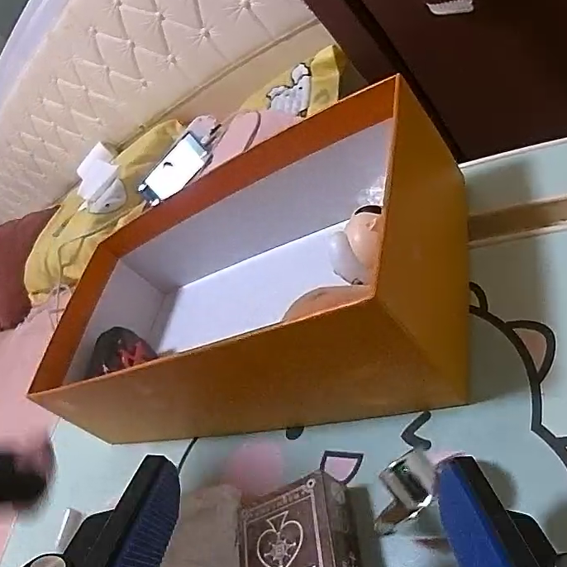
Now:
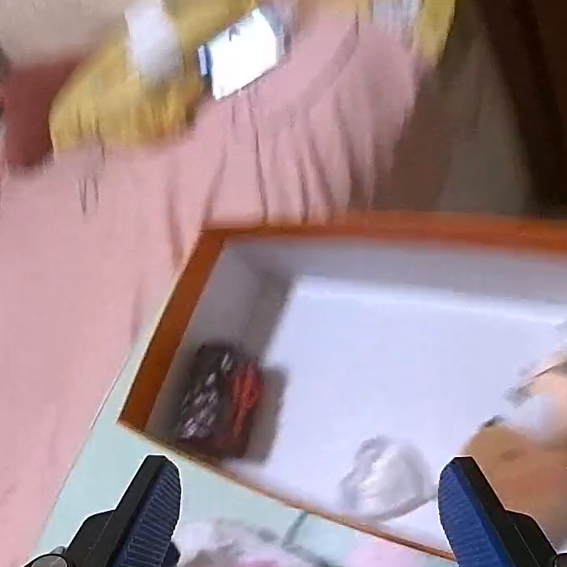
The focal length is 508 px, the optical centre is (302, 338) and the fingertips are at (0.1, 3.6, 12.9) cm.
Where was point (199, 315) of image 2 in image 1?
[99, 314]
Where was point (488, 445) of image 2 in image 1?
[304, 298]
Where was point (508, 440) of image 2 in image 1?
[320, 290]
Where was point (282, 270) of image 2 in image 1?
[171, 278]
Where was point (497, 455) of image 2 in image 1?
[307, 299]
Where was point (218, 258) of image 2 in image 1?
[114, 269]
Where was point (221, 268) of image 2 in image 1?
[116, 277]
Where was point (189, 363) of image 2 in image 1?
[91, 349]
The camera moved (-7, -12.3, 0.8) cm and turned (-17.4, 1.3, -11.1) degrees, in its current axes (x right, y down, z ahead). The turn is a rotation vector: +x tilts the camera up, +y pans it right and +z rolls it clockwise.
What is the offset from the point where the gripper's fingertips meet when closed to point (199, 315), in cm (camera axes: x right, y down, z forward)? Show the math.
In image 1: (99, 314)
Lens distortion: significant, but it mostly cancels in the depth
Without the rotation = (99, 314) rotated by (17.4, -1.3, 11.1) degrees = (94, 107)
Disparity in y = 107 - 315 = -208 px
Pixels from centre = 107 - 338 = -231 px
Depth = (focal length * move down - pixels from centre * move ahead) / disparity = (508 * (-12.3) - (-231) * 0.8) / (-208) = (-6248.4 - (-184.8)) / (-208) = -6063.6 / (-208) = 29.2 cm
Right of the camera = (x - centre x) * depth / focal length = (199 - 302) * 29.2 / 508 = -5.9 cm
Down from the camera = (y - centre y) * depth / focal length = (315 - 338) * 29.2 / 508 = -1.3 cm
Offset = (right, down, depth) - fingertips = (-5.9, -1.3, 29.2) - (0.1, 3.6, 12.9) = (-6.0, -4.9, 16.3) cm
Between the fingers? no
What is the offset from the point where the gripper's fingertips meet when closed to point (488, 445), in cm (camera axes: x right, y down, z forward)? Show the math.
In image 1: (304, 298)
Lens distortion: significant, but it mostly cancels in the depth
Without the rotation = (304, 298) rotated by (17.4, -1.3, 11.1) degrees = (316, 135)
Disparity in y = 135 - 445 = -310 px
Pixels from centre = 135 - 338 = -203 px
Depth = (focal length * move down - pixels from centre * move ahead) / disparity = (508 * (-12.3) - (-203) * 0.8) / (-310) = (-6248.4 - (-162.4)) / (-310) = -6086 / (-310) = 19.6 cm
Right of the camera ~ 7.7 cm
Down from the camera ~ 4.4 cm
Offset = (right, down, depth) - fingertips = (7.7, 4.4, 19.6) - (0.1, 3.6, 12.9) = (7.6, 0.8, 6.7) cm
Between the fingers? no
